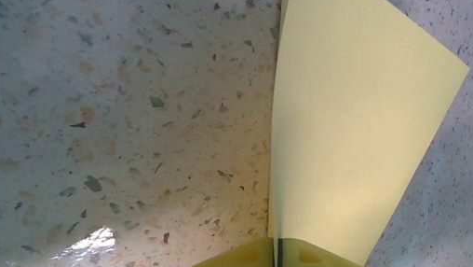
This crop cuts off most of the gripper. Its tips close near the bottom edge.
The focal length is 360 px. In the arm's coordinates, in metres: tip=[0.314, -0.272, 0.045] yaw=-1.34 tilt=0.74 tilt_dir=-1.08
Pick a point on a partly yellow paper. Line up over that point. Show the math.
Partly yellow paper: at (368, 85)
Where the gripper would land: (209, 207)
Error right in the image ≈ 0.072 m
Error up in the image ≈ 0.031 m
Image right, in the arm's axes = (cos(yaw), sin(yaw)) = (cos(-1.34), sin(-1.34)) = (0.229, -0.973)
Image up, in the arm's axes = (-sin(yaw), cos(yaw)) = (0.973, 0.229)
Move = error right × image right + error up × image up = 0.072 × (0.229, -0.973) + 0.031 × (0.973, 0.229) = (0.047, -0.063) m
Target = tip + move = (0.314, -0.272) + (0.047, -0.063) = (0.361, -0.335) m
Length of the move = √(0.047² + (-0.063)²) = 0.079 m
Already lined up (within 0.02 m)? 0.079 ≥ 0.02, so no
